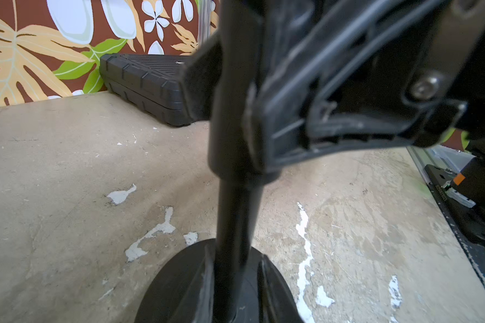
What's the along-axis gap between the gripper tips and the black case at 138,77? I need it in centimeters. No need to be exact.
32
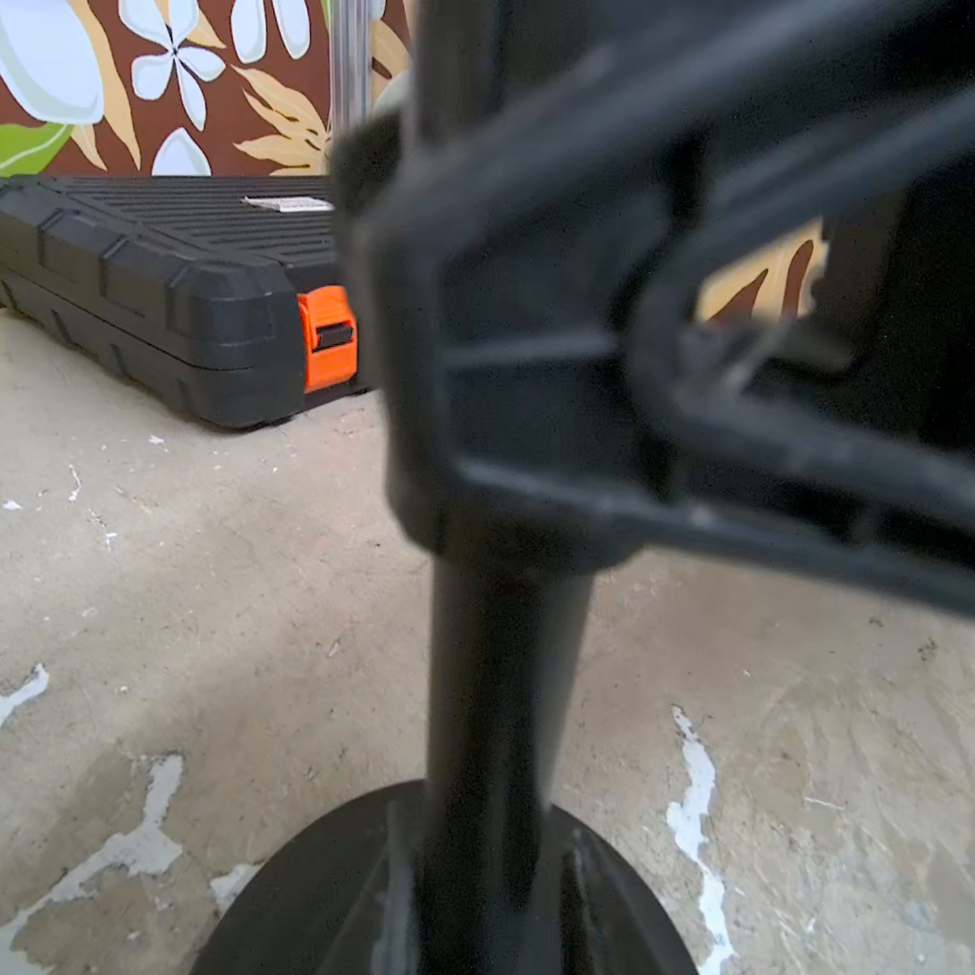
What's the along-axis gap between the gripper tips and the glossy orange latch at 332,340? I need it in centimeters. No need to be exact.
28
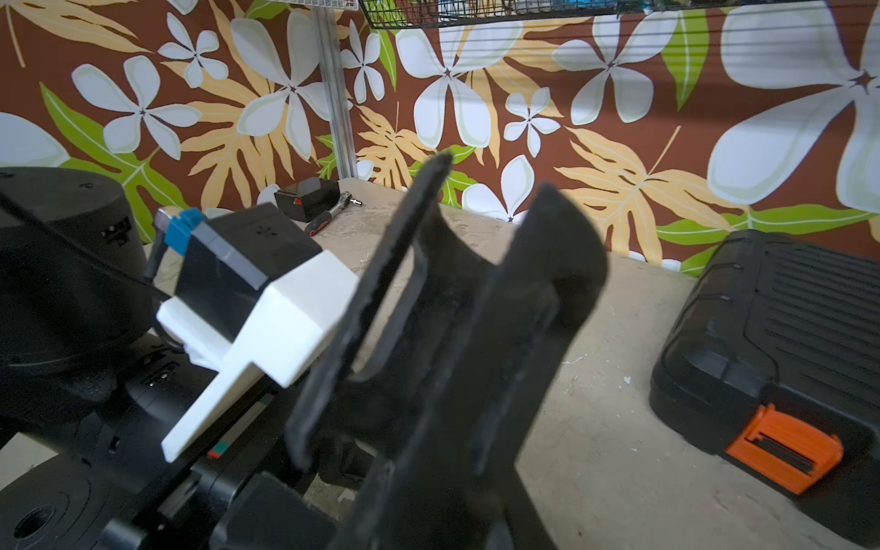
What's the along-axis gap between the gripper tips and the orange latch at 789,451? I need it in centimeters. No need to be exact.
6
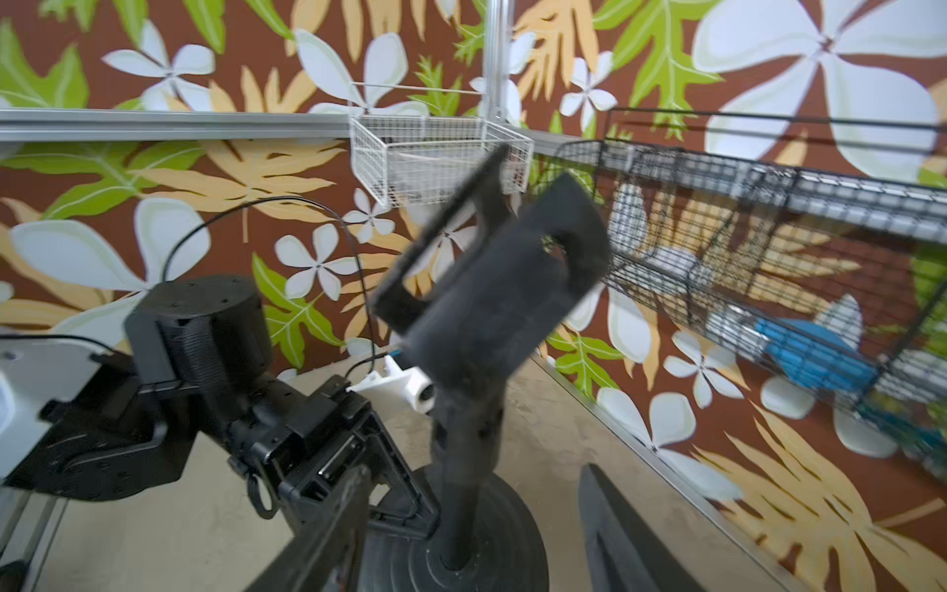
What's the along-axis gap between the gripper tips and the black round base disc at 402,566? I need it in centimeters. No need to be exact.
4
